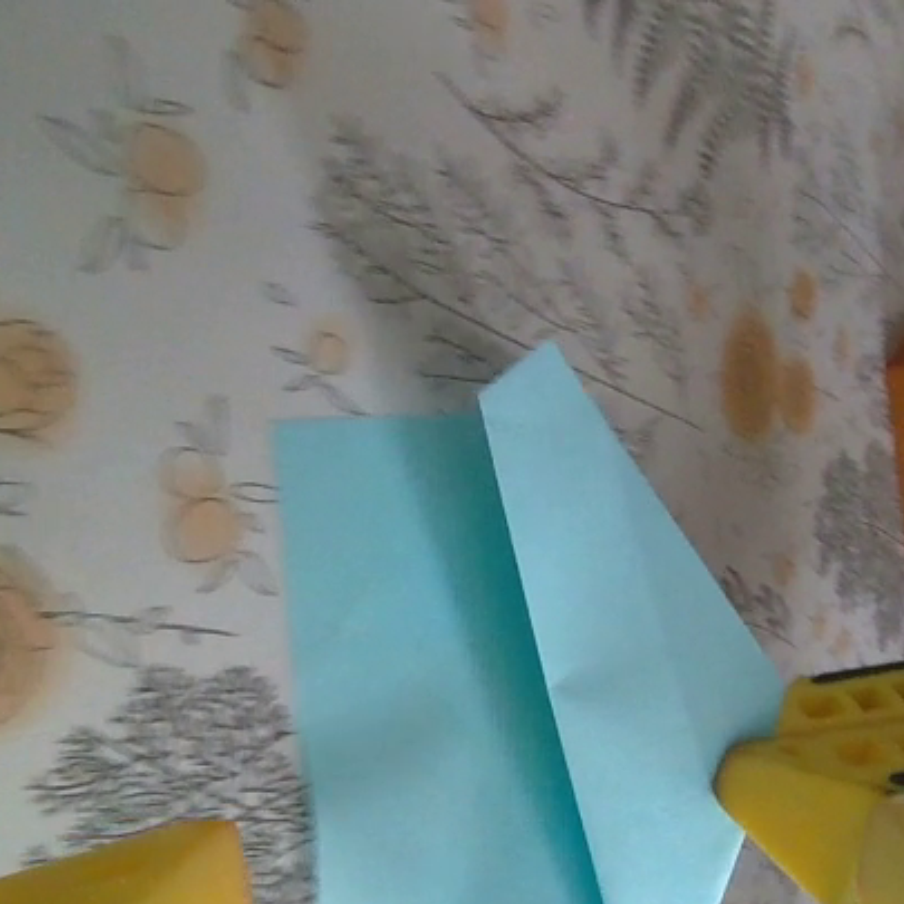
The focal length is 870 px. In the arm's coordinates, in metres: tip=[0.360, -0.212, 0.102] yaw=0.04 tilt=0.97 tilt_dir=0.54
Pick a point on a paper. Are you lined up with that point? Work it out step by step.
Paper: pixel (576, 681)
Going straight down, the gripper lands at: (156, 732)
Error right in the image ≈ 0.079 m
Error up in the image ≈ -0.001 m
Image right, in the arm's axes = (cos(yaw), sin(yaw)) = (cos(0.04), sin(0.04)) = (0.999, 0.040)
Image up, in the arm's axes = (-sin(yaw), cos(yaw)) = (-0.040, 0.999)
Move = error right × image right + error up × image up = 0.079 × (0.999, 0.040) + (-0.001) × (-0.040, 0.999) = (0.079, 0.002) m
New position = tip + move = (0.360, -0.212) + (0.079, 0.002) = (0.439, -0.210) m
Length of the move = √(0.079² + 0.002²) = 0.079 m
Lined up (within 0.02 m)? 0.079 ≥ 0.02, so no
